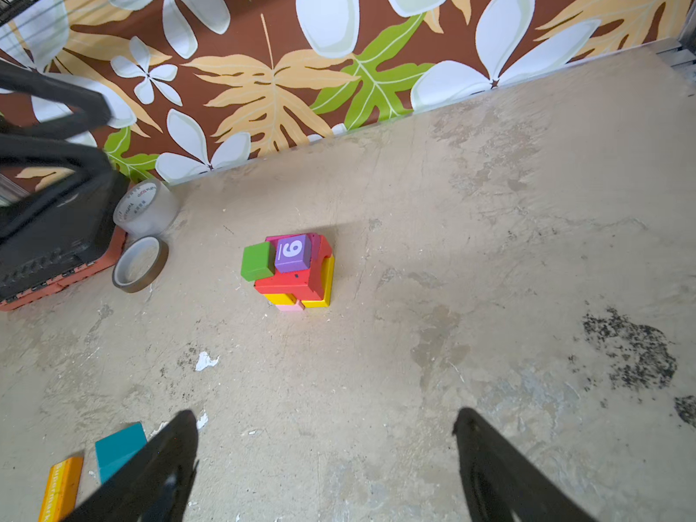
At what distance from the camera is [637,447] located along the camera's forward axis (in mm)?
209

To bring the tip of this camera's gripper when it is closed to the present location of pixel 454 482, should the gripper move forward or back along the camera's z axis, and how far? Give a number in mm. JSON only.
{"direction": "forward", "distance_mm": 127}

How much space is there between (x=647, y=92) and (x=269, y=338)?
48.5 centimetres

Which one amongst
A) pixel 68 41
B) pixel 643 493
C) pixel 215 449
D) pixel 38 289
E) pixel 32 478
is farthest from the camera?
pixel 38 289

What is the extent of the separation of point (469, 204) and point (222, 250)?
32.5cm

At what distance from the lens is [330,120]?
0.490 m

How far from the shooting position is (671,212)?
0.912 ft

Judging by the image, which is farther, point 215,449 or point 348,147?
point 348,147

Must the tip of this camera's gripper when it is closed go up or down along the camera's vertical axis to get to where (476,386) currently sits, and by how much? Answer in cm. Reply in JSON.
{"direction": "down", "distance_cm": 4.5}

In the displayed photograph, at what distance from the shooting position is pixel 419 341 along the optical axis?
0.912ft

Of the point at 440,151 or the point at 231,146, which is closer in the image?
the point at 440,151

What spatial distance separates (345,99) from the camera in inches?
18.23

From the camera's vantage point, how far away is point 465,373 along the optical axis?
0.255 meters

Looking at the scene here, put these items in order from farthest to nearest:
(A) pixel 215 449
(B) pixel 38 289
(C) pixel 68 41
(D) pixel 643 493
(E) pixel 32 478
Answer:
1. (B) pixel 38 289
2. (C) pixel 68 41
3. (E) pixel 32 478
4. (A) pixel 215 449
5. (D) pixel 643 493

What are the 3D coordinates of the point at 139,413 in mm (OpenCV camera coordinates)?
(-238, 162, 317)

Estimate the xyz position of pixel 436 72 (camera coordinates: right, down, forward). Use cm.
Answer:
(12.6, -25.5, 43.4)

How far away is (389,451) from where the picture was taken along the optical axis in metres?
0.241

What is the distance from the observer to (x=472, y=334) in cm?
26.9

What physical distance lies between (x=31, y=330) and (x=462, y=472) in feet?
2.186

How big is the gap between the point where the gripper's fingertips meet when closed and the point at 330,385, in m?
0.193

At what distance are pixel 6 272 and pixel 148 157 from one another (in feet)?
0.971

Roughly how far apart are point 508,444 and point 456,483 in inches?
7.25

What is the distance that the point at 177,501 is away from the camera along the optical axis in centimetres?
8.1

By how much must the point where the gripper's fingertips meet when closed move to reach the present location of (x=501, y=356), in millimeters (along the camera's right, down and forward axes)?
(134, 23, 161)

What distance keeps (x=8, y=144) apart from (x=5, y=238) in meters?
0.050

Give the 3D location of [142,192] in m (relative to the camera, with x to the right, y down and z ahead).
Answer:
(-0.366, -0.114, 0.492)
